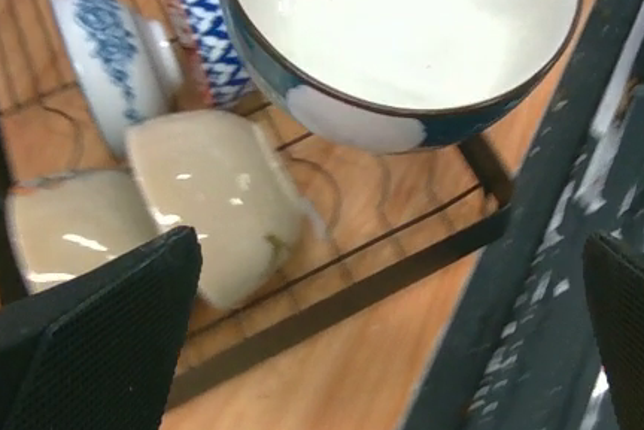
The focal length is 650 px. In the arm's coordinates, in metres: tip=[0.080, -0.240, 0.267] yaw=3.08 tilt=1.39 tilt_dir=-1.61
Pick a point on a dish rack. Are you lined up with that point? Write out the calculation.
Dish rack: at (409, 209)
Spot straight below the gripper: (429, 416)
Offset right in the picture ≈ -0.011 m
Offset up in the picture ≈ 0.121 m
Picture right, in the arm's axes = (cos(yaw), sin(yaw)) = (cos(3.08), sin(3.08)) = (-0.998, 0.062)
Picture up, in the arm's axes = (-sin(yaw), cos(yaw)) = (-0.062, -0.998)
Move = offset right * picture right + offset up * picture up = -0.011 * (-0.998, 0.062) + 0.121 * (-0.062, -0.998) = (0.003, -0.121) m
New position = tip + move = (0.080, -0.240) + (0.003, -0.121) = (0.083, -0.361) m
Distance to move = sqrt(0.003^2 + (-0.121)^2) = 0.121 m
Lined up (within 0.02 m)? 0.121 >= 0.02, so no
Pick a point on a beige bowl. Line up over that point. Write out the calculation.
Beige bowl: at (210, 175)
Spot straight below the gripper: (429, 416)
Offset right in the picture ≈ -0.104 m
Offset up in the picture ≈ 0.094 m
Picture right, in the arm's axes = (cos(yaw), sin(yaw)) = (cos(3.08), sin(3.08)) = (-0.998, 0.062)
Picture up, in the arm's axes = (-sin(yaw), cos(yaw)) = (-0.062, -0.998)
Move = offset right * picture right + offset up * picture up = -0.104 * (-0.998, 0.062) + 0.094 * (-0.062, -0.998) = (0.098, -0.100) m
New position = tip + move = (0.080, -0.240) + (0.098, -0.100) = (0.178, -0.340) m
Distance to move = sqrt(0.098^2 + (-0.100)^2) = 0.140 m
Lined up to begin with (within 0.02 m)? 0.140 >= 0.02, so no
